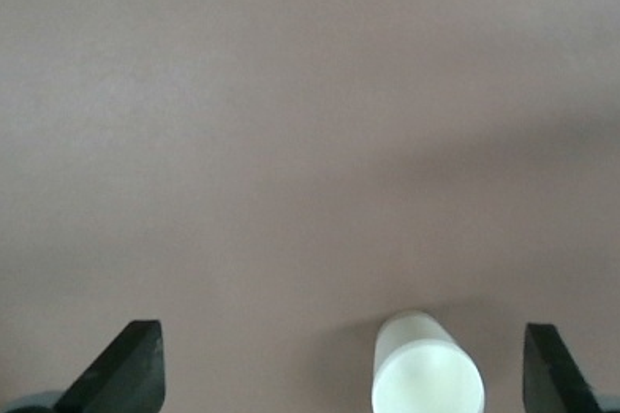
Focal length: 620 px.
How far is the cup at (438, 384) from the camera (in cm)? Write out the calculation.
True size ~ 7.3 cm
Edge pixels: (374, 384), (481, 384)
Size in the image = 481 - 374 = 107 px
Depth = focal length * true size / size in the image = 620 * 7.3 / 107 = 42.3 cm
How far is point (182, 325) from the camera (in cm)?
47.6
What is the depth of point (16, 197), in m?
0.458
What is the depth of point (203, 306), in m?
0.476
